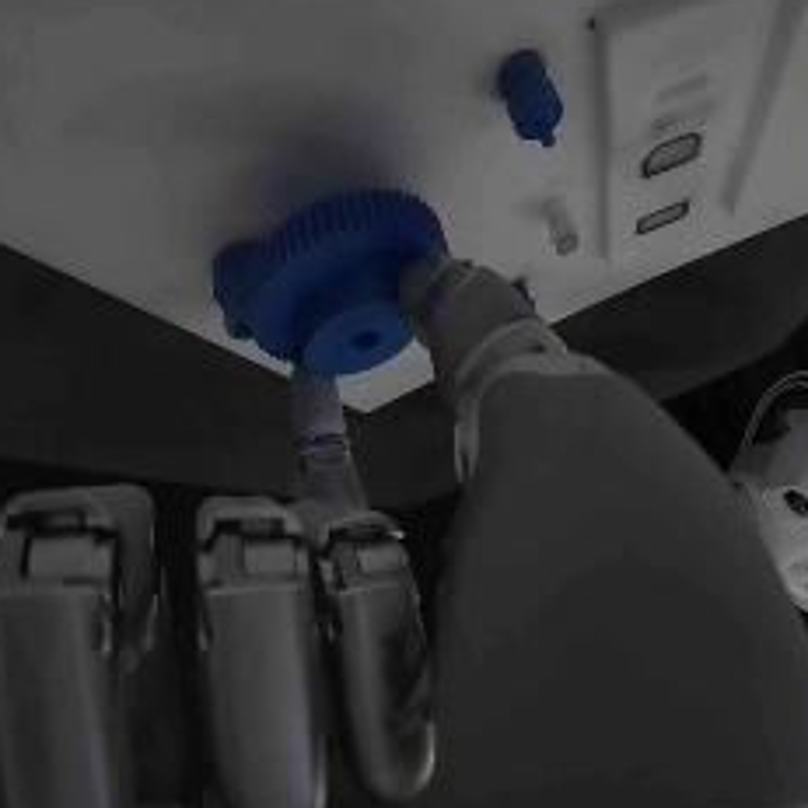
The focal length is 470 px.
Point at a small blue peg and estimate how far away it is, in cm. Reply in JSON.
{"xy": [529, 92], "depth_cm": 10.6}
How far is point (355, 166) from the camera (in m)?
0.126
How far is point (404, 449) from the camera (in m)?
0.400
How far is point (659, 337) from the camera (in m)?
0.354
